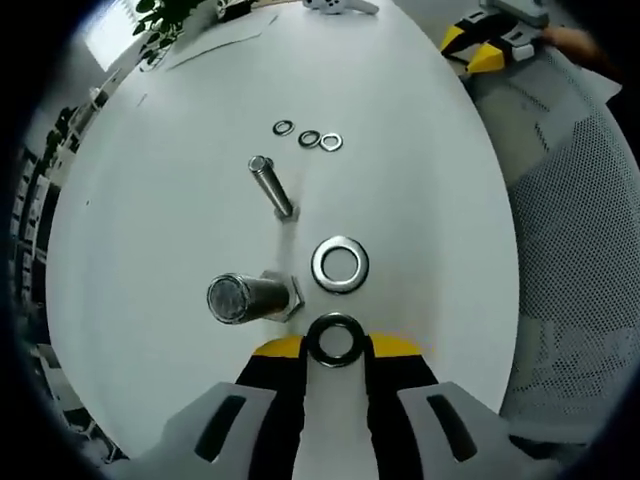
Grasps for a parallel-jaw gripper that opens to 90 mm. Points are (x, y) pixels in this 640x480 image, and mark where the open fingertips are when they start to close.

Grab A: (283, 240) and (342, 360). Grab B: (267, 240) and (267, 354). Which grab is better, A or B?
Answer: B

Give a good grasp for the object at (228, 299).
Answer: [[257, 256], [270, 338]]

